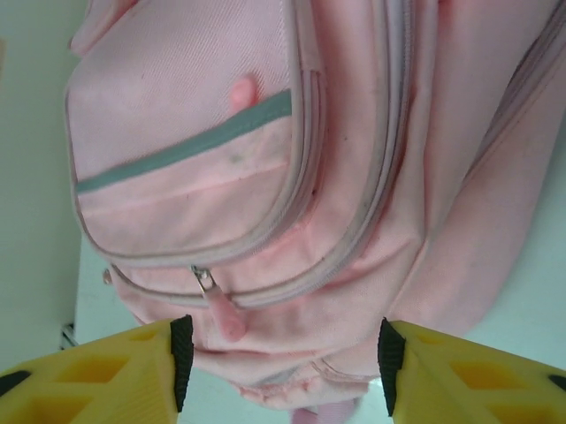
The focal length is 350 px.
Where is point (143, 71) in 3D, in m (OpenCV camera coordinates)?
(-0.081, -0.083, 0.202)

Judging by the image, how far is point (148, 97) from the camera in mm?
201

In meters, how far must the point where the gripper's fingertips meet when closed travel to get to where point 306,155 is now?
0.07

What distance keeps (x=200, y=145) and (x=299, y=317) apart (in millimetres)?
92

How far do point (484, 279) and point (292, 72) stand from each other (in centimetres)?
12.8

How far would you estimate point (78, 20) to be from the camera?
0.60 m

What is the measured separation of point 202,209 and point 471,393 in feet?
0.44

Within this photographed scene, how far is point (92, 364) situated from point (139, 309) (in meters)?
0.20

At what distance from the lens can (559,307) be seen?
0.16 meters

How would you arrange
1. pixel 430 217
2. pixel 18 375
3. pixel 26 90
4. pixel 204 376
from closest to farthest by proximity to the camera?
1. pixel 18 375
2. pixel 430 217
3. pixel 204 376
4. pixel 26 90

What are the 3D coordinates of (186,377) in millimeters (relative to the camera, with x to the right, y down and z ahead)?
(-25, 43, 89)

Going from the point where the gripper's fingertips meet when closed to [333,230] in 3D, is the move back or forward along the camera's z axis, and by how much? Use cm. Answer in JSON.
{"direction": "forward", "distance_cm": 4.7}

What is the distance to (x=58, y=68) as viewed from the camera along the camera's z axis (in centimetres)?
58.7

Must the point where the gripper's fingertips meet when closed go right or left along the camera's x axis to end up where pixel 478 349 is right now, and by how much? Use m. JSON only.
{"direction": "right", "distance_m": 0.040}

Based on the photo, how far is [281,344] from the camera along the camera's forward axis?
6.42 inches

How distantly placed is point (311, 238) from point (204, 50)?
0.10 meters

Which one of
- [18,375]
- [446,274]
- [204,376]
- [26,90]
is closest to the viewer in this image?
[18,375]

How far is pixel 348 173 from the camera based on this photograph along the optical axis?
0.14 meters

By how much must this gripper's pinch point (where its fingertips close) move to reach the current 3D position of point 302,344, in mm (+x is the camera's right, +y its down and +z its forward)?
(8, 26, 63)

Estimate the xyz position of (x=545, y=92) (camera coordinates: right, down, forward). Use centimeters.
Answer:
(10.7, -4.8, 13.9)

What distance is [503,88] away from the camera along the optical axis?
12.5cm

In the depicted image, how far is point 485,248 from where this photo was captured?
0.16 meters

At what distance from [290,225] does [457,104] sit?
0.08m

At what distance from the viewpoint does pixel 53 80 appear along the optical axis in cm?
58.5

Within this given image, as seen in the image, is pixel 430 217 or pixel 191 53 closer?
pixel 430 217

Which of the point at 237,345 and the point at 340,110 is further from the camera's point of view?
the point at 237,345

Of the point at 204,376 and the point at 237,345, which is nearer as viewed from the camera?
the point at 237,345
